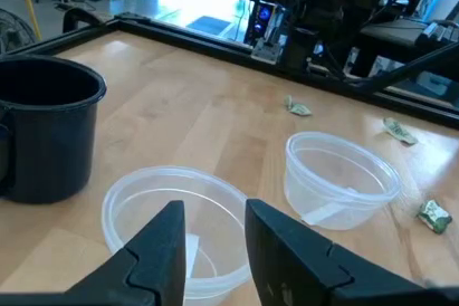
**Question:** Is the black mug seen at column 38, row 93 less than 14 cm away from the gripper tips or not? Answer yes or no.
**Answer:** no

